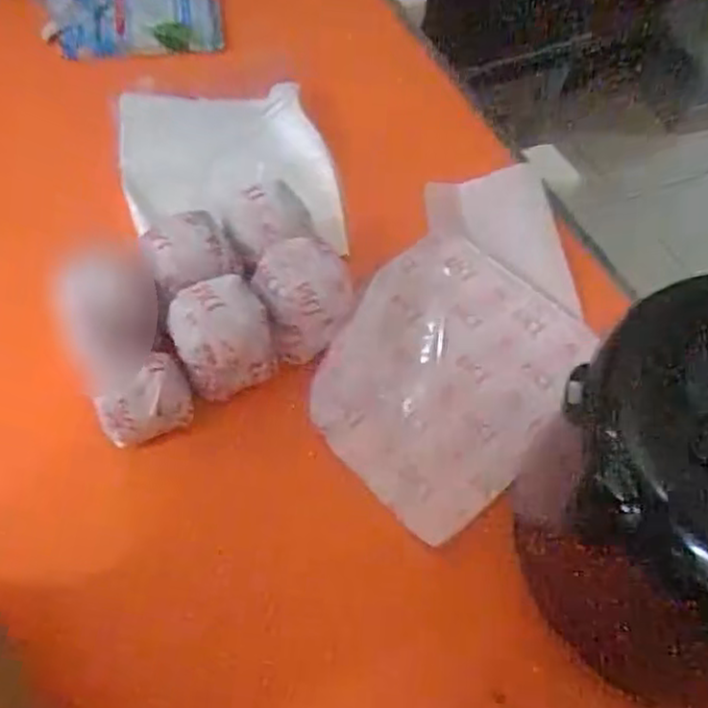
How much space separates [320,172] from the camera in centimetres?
78.3

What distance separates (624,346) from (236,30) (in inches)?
33.91

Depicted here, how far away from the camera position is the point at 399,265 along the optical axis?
0.775 metres

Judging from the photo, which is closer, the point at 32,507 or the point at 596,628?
the point at 596,628

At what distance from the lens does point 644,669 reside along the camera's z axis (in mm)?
539

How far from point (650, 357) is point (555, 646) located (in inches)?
9.73

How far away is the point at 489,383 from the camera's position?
71.1 centimetres

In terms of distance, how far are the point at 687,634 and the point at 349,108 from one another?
0.894 m

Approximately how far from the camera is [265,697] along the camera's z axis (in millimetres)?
597

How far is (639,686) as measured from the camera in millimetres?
539

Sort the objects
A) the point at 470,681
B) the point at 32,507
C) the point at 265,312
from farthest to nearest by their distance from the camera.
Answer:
the point at 32,507
the point at 265,312
the point at 470,681

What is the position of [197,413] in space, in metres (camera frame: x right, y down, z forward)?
(-0.145, 0.055, 0.651)

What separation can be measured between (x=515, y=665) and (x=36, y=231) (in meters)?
0.814

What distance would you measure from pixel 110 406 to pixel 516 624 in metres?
0.383

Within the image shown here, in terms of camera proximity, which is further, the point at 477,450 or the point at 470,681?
the point at 477,450

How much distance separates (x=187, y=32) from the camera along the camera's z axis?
875mm

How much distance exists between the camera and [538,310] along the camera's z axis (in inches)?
29.50

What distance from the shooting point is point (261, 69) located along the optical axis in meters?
1.134

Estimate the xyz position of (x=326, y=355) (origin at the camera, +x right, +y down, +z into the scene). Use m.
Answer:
(-0.026, 0.002, 0.657)

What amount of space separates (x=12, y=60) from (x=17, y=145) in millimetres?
106

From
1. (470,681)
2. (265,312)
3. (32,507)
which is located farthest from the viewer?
(32,507)

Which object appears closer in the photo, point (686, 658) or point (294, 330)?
point (686, 658)

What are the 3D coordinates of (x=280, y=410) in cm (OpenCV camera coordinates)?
(-6.9, 5.2, 65.4)
